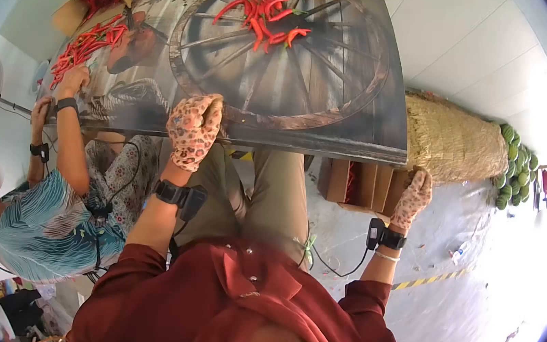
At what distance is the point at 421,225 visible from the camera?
3.460 ft

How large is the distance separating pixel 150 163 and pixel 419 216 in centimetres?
141.8

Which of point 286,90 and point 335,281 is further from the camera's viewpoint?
point 335,281

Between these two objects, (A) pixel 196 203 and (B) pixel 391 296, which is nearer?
(A) pixel 196 203

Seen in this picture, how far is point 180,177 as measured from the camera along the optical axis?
33.5 cm

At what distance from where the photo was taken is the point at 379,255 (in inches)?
15.10

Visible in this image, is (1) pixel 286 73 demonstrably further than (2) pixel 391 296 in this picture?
No

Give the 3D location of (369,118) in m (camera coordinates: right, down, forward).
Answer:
(0.180, -0.097, 0.356)

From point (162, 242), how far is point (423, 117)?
4.182ft

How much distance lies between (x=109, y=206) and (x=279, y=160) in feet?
1.689

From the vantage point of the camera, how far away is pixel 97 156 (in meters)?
0.621

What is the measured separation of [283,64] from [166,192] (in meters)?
0.316

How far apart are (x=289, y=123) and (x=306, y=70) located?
0.114 m

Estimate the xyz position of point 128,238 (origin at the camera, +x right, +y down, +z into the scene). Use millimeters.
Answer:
(-263, 125, 303)

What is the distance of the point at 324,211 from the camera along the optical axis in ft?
3.496

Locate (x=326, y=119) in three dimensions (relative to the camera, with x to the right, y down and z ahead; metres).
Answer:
(0.093, -0.091, 0.356)

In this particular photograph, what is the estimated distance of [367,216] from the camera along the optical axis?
1.050 meters

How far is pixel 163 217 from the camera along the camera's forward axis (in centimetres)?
33.5

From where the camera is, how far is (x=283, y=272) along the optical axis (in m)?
0.256

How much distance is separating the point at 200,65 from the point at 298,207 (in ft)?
1.266

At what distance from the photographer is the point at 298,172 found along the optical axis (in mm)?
504
